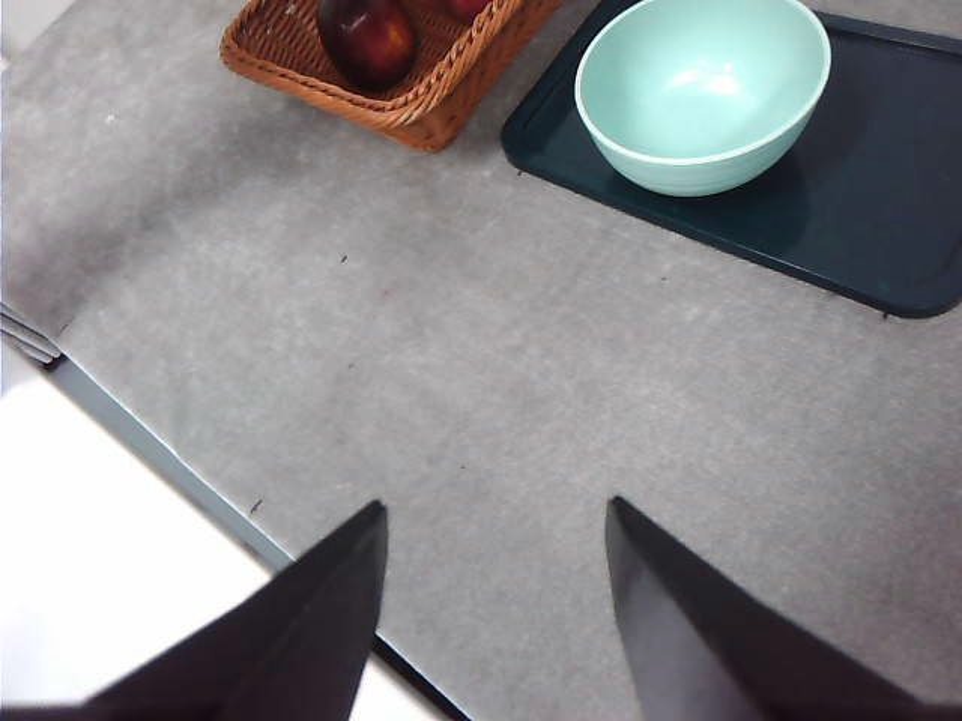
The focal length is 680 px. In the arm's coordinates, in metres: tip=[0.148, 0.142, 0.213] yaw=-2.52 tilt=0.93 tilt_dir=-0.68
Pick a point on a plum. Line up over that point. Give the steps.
Plum: pixel (366, 38)
Spot straight below the gripper: (645, 649)
Offset right in the image ~ -0.133 m
Offset up in the image ~ 0.361 m
Image right, in the arm's axes = (cos(yaw), sin(yaw)) = (cos(-2.52), sin(-2.52)) = (-0.813, -0.582)
Image up, in the arm's axes = (-sin(yaw), cos(yaw)) = (0.582, -0.813)
Move = offset right * image right + offset up * image up = -0.133 * (-0.813, -0.582) + 0.361 * (0.582, -0.813) = (0.318, -0.216) m
Target = tip + move = (0.148, 0.142) + (0.318, -0.216) = (0.466, -0.074) m
Length of the move = sqrt(0.318**2 + (-0.216)**2) = 0.384 m
Lined up to begin with (within 0.02 m)? 0.384 >= 0.02, so no
